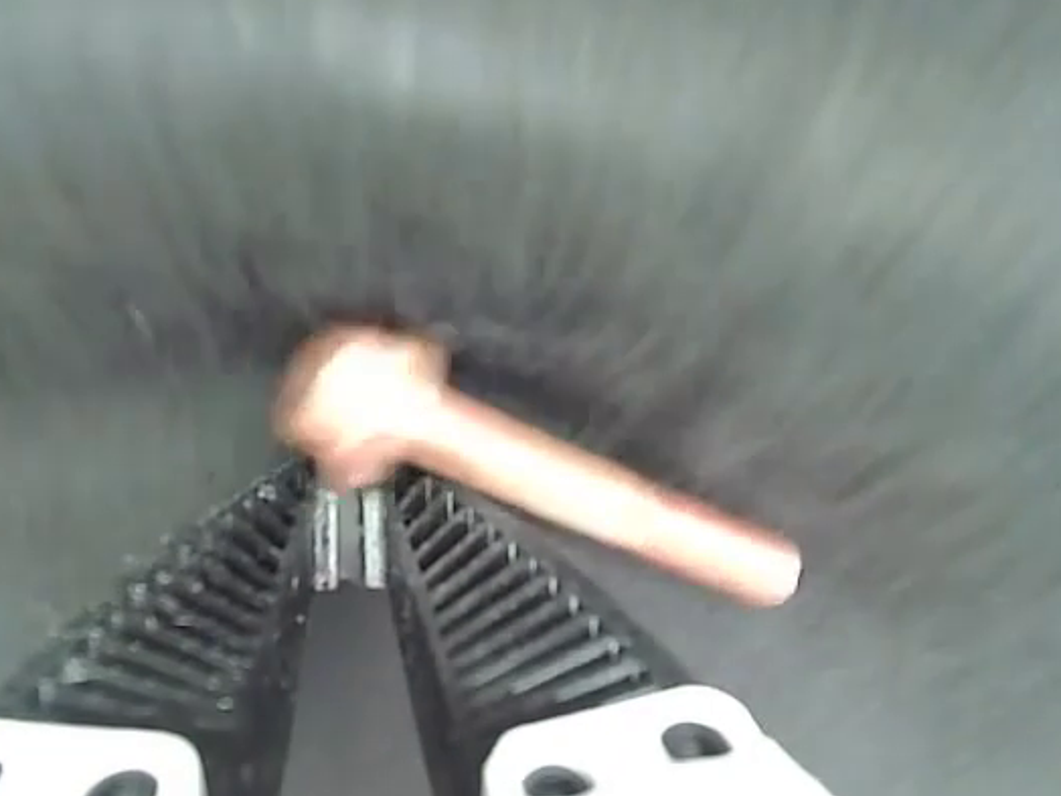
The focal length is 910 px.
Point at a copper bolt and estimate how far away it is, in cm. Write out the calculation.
Pixel: (592, 509)
Endpoints: (278, 387), (716, 506)
Apparent span = sqrt((716 - 278)^2 + (506 - 387)^2) = 454 px
Actual span: about 6.5 cm
Distance = focal length * actual span / apparent span = 910 * 6.5 / 454 = 13.0 cm
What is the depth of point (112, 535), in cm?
12.9
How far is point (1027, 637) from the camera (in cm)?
14.1
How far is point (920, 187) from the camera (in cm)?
11.9
